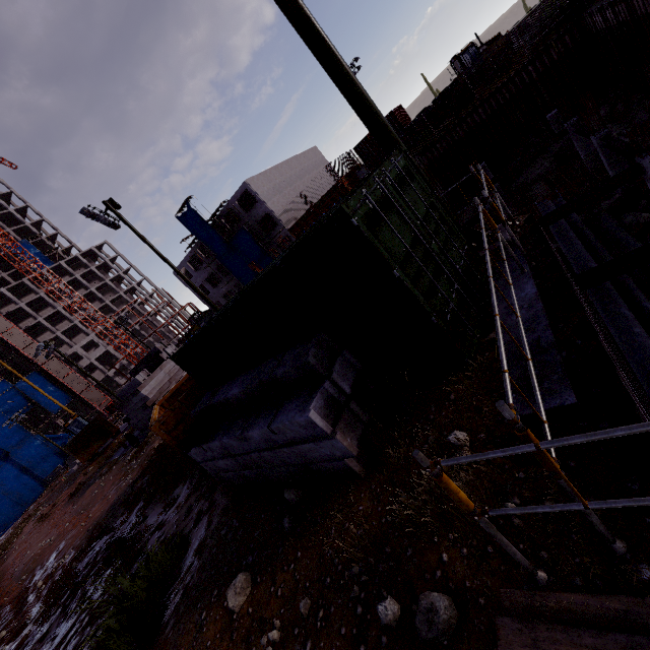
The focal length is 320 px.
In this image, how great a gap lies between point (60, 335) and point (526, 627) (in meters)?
83.0

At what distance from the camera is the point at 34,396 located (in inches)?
2243

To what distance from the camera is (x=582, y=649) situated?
182cm

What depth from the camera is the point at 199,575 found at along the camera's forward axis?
4.83m

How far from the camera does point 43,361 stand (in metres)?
59.1

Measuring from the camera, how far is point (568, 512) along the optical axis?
94.1 inches

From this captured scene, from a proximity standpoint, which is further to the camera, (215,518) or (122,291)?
(122,291)

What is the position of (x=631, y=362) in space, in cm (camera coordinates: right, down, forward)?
(833, 101, 884)

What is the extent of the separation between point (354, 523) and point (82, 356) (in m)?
80.1

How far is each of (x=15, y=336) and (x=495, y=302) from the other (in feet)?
259

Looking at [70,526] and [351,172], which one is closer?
[70,526]

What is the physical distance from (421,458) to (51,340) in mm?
41237

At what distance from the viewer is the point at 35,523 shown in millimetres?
25797

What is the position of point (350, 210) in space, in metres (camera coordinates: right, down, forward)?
(0.28, -1.24, 3.53)

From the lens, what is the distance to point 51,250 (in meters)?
73.1

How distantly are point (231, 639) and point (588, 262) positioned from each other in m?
15.6

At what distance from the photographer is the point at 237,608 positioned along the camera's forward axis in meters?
3.81

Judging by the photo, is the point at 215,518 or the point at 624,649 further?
the point at 215,518

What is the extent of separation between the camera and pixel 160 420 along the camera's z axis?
8.33m

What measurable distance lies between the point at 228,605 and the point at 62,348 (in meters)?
83.4

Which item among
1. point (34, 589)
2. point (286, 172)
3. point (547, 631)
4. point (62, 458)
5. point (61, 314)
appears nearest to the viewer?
point (547, 631)

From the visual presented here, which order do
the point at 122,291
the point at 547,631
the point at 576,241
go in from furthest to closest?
the point at 122,291
the point at 576,241
the point at 547,631

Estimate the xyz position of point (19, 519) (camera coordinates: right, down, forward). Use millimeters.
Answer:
(-41524, 26462, 44219)
